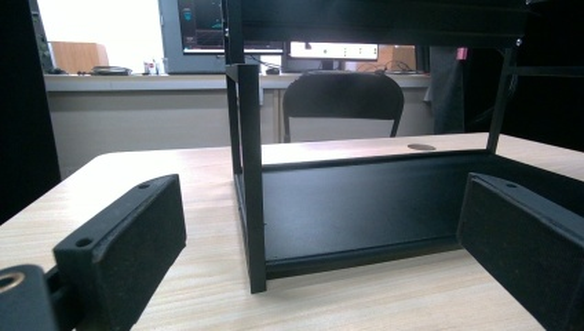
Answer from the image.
the black chair located at (x=342, y=104) depth from viewpoint:
114 cm
camera range to the point at (x=356, y=255):
27 cm
the point at (x=515, y=106) ↔ the black chair located at (x=342, y=104) distance:
84 cm
the point at (x=515, y=106) distance from lens:
134 cm
distance from camera to the point at (x=152, y=72):
160 cm
the point at (x=456, y=83) depth (from camera):
153 cm
the point at (x=135, y=139) vs the point at (x=514, y=224) nearer:
The point at (x=514, y=224)
the point at (x=98, y=315) range from camera:
6 cm
